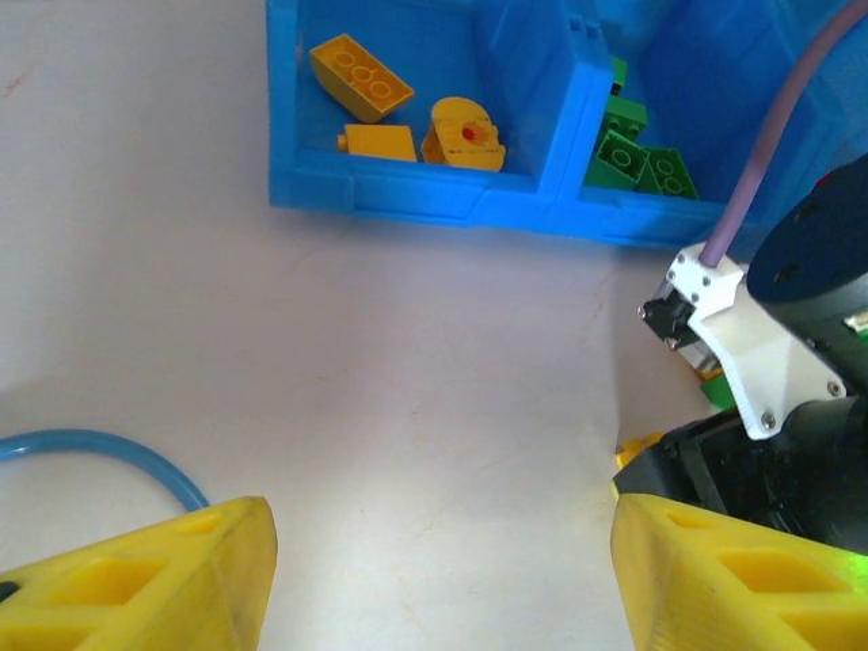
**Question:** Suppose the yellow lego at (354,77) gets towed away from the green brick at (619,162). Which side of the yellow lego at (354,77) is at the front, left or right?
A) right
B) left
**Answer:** B

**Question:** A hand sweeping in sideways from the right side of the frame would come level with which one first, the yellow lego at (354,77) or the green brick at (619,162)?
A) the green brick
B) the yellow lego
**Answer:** A

